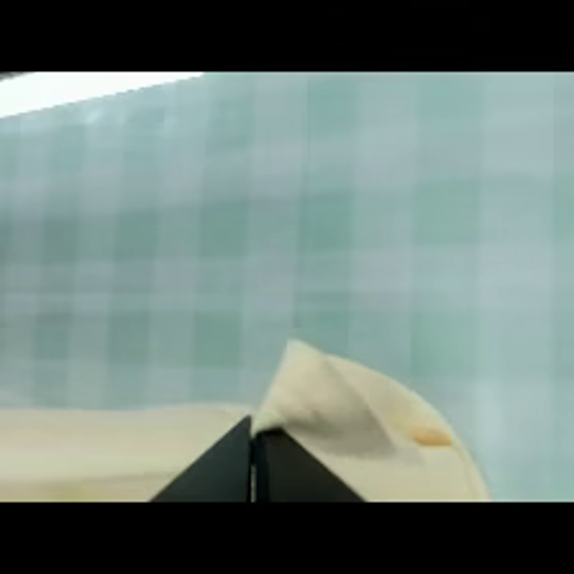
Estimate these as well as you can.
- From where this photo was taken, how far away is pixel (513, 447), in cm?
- 34.0 cm or so.
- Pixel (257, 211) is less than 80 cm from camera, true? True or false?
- True.
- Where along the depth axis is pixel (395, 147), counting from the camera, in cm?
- Maybe 39.3 cm.
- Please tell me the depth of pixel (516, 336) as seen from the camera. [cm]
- Its depth is about 34.5 cm.
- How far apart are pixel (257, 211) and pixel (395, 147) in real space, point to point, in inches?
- About 4.1 in.
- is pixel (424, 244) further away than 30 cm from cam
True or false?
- True.
